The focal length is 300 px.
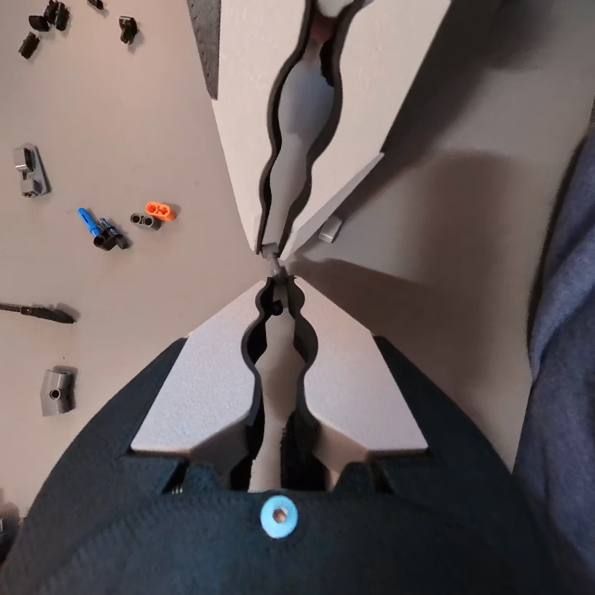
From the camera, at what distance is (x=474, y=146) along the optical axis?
182 millimetres

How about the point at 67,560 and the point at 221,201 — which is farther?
the point at 221,201

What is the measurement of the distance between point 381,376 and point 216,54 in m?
0.11

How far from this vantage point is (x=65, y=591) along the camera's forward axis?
0.123 ft

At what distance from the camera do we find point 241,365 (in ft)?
0.27

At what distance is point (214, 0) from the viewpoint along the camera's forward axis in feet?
0.30

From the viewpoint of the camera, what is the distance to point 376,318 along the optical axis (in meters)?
0.17

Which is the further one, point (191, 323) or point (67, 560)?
point (191, 323)

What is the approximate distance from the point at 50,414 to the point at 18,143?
0.18 m

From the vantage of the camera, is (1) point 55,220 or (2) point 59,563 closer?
(2) point 59,563

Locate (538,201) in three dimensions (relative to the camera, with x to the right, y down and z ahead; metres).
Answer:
(0.133, -0.053, 0.177)

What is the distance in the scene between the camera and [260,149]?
11.4 cm

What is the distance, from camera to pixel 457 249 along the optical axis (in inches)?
6.88

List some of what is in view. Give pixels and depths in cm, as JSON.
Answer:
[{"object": "black blade", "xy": [31, 311], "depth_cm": 16.9}, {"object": "table", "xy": [142, 117], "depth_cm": 19.2}, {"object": "blue pin", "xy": [89, 220], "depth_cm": 17.9}, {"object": "orange link", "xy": [160, 211], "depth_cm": 17.6}]

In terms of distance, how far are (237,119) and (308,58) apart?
0.405 feet

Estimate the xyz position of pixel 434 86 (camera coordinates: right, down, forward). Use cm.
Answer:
(4.3, -6.7, 10.1)

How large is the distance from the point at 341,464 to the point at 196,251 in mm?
149

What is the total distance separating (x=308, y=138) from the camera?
18.7 cm
